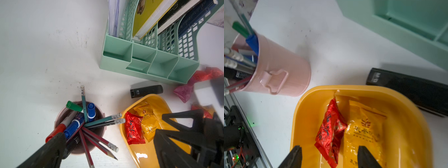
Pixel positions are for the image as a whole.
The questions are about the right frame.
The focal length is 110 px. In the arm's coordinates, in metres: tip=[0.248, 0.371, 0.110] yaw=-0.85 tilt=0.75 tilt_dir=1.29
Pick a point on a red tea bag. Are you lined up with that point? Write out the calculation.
Red tea bag: at (330, 129)
Going straight down, the gripper lands at: (348, 134)
Gap right in the image ≈ -0.023 m
Gap up in the image ≈ 0.006 m
Image right, in the arm's axes = (cos(yaw), sin(yaw)) = (cos(-0.85), sin(-0.85)) = (0.660, -0.751)
Image up, in the arm's axes = (-sin(yaw), cos(yaw)) = (0.751, 0.660)
Move = gap right · image right + gap up · image up = -0.023 · (0.660, -0.751) + 0.006 · (0.751, 0.660) = (-0.011, 0.021) m
New position = tip + move = (0.248, 0.371) + (-0.011, 0.021) = (0.237, 0.392) m
Length of the move = √((-0.011)² + 0.021²) = 0.024 m
Lined up (within 0.02 m)? 0.024 ≥ 0.02, so no
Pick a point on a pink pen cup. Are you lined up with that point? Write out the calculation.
Pink pen cup: at (279, 72)
Going straight down, the gripper lands at: (348, 134)
Gap right in the image ≈ -0.094 m
Gap up in the image ≈ 0.084 m
Image right, in the arm's axes = (cos(yaw), sin(yaw)) = (cos(-0.85), sin(-0.85)) = (0.660, -0.751)
Image up, in the arm's axes = (-sin(yaw), cos(yaw)) = (0.751, 0.660)
Move = gap right · image right + gap up · image up = -0.094 · (0.660, -0.751) + 0.084 · (0.751, 0.660) = (0.001, 0.126) m
New position = tip + move = (0.248, 0.371) + (0.001, 0.126) = (0.249, 0.497) m
Length of the move = √(0.001² + 0.126²) = 0.126 m
Lined up (within 0.02 m)? 0.126 ≥ 0.02, so no
